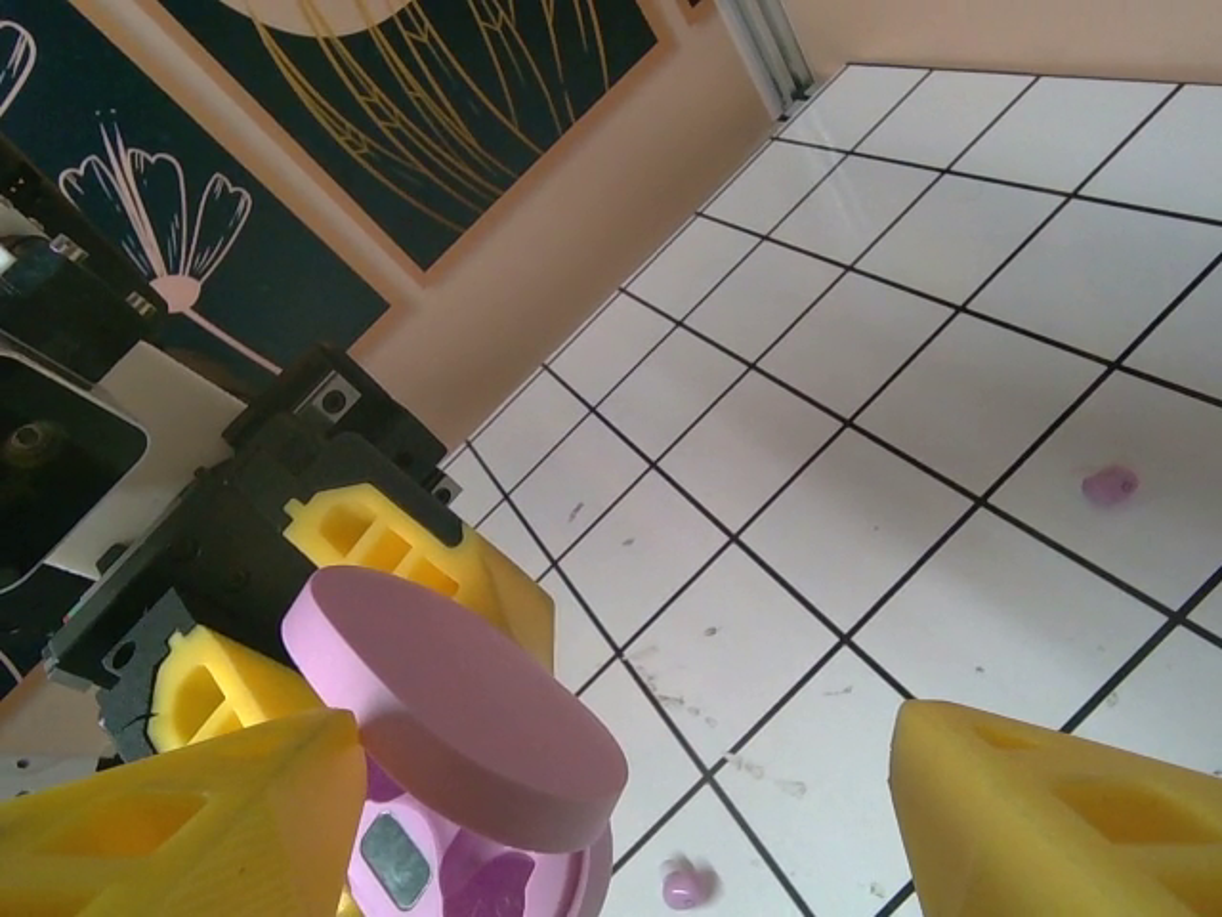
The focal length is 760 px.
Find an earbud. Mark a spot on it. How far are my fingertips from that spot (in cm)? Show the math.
Where the fingertips would meet: pixel (627, 745), depth ≈ 9.3 cm
Earbud: pixel (684, 883), depth ≈ 35.4 cm
Ahead = object depth - fingertip depth = 35.4 - 9.3 = 26.1 cm
Right of the fingertips ≈ 3.3 cm
Down from the fingertips ≈ 16.2 cm
Distance = √(ahead² + right² + down²) = √(26.1² + 3.3² + 16.2²) = 30.9 cm
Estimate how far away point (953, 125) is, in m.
0.57
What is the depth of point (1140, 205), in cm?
43.4
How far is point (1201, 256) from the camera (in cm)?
39.5
